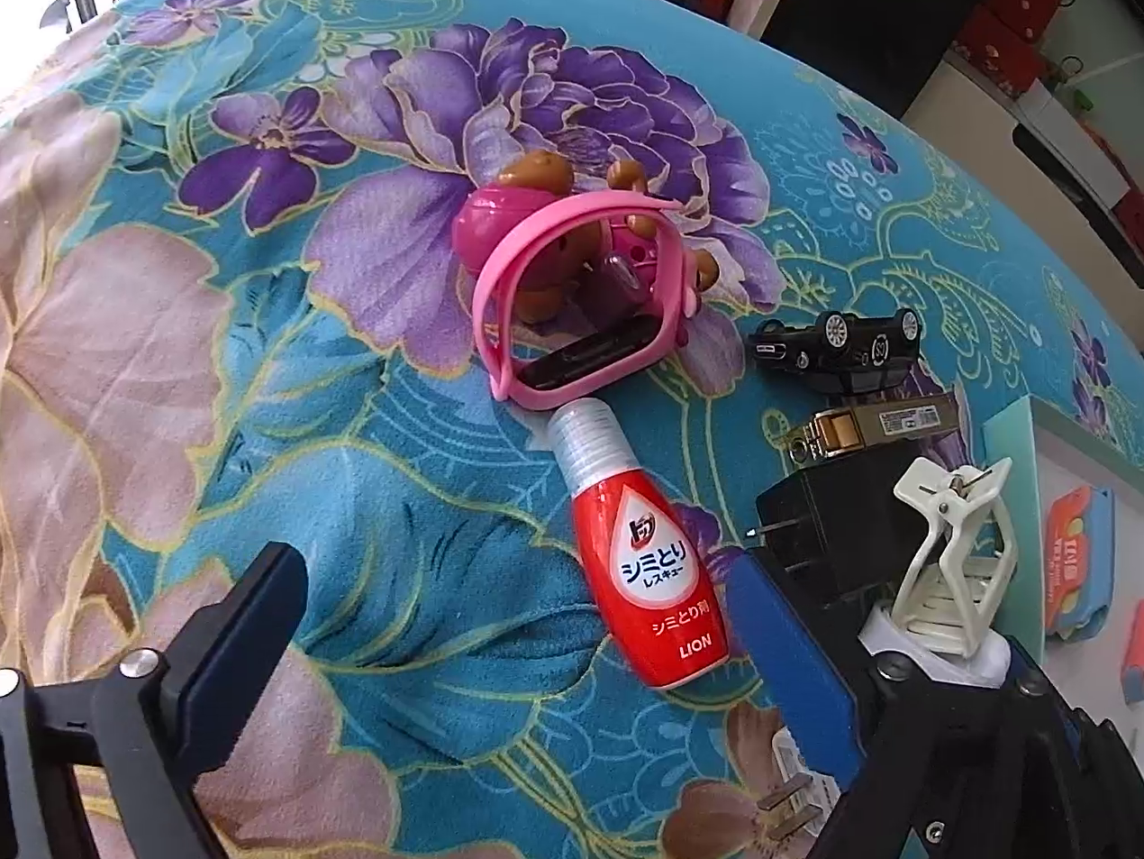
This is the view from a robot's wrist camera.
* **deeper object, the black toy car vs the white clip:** the black toy car
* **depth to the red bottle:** 12cm
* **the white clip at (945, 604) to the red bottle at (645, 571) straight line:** 9cm
